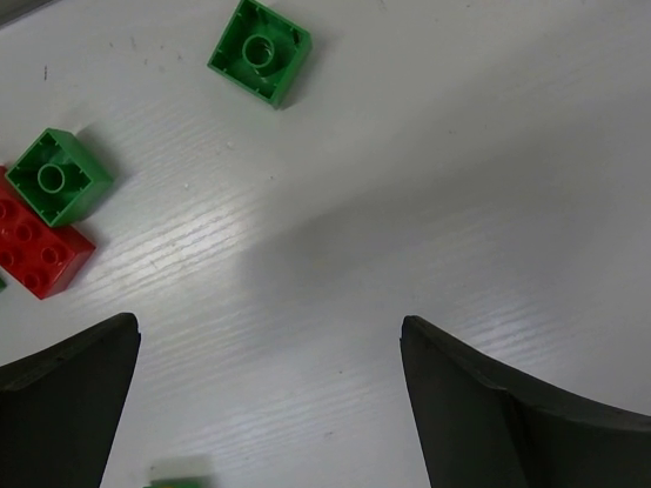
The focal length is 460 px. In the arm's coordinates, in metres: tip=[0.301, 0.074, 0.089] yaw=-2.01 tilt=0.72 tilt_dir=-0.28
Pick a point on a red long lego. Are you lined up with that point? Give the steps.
Red long lego: at (44, 255)
Where the gripper would land if lowered straight down: (297, 281)
Error right in the image ~ -0.115 m
Error up in the image ~ 0.014 m
Image right, in the arm's axes = (cos(yaw), sin(yaw)) = (cos(-2.01), sin(-2.01)) = (-0.425, -0.905)
Image up, in the arm's axes = (-sin(yaw), cos(yaw)) = (0.905, -0.425)
Move = error right * image right + error up * image up = -0.115 * (-0.425, -0.905) + 0.014 * (0.905, -0.425) = (0.062, 0.098) m
Goal = tip + move = (0.301, 0.074) + (0.062, 0.098) = (0.363, 0.172) m
Length of the move = sqrt(0.062**2 + 0.098**2) = 0.116 m
Lined up (within 0.02 m)? 0.116 >= 0.02, so no
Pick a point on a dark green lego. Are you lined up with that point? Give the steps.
Dark green lego: at (263, 49)
Where the gripper would land if lowered straight down: (297, 281)
Error right in the image ~ -0.014 m
Error up in the image ~ 0.104 m
Image right, in the arm's axes = (cos(yaw), sin(yaw)) = (cos(-2.01), sin(-2.01)) = (-0.425, -0.905)
Image up, in the arm's axes = (-sin(yaw), cos(yaw)) = (0.905, -0.425)
Move = error right * image right + error up * image up = -0.014 * (-0.425, -0.905) + 0.104 * (0.905, -0.425) = (0.100, -0.032) m
Goal = tip + move = (0.301, 0.074) + (0.100, -0.032) = (0.401, 0.042) m
Length of the move = sqrt(0.100**2 + (-0.032)**2) = 0.105 m
Lined up (within 0.02 m)? 0.105 >= 0.02, so no
